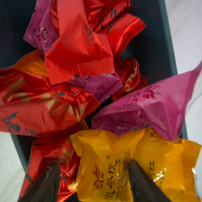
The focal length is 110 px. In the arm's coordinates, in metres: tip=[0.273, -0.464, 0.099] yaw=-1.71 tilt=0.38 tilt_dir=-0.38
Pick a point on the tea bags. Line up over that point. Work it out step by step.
Tea bags: pixel (77, 57)
Going straight down, the gripper lands at: (83, 132)
Error right in the picture ≈ -0.007 m
Error up in the picture ≈ 0.080 m
Picture right, in the arm's axes = (cos(yaw), sin(yaw)) = (cos(-1.71), sin(-1.71)) = (-0.139, -0.990)
Picture up, in the arm's axes = (-sin(yaw), cos(yaw)) = (0.990, -0.139)
Move = error right · picture right + error up · picture up = -0.007 · (-0.139, -0.990) + 0.080 · (0.990, -0.139) = (0.080, -0.004) m
New position = tip + move = (0.273, -0.464) + (0.080, -0.004) = (0.353, -0.468) m
Length of the move = √(0.080² + (-0.004)²) = 0.080 m
Lined up before moving (within 0.02 m)? 0.080 ≥ 0.02, so no
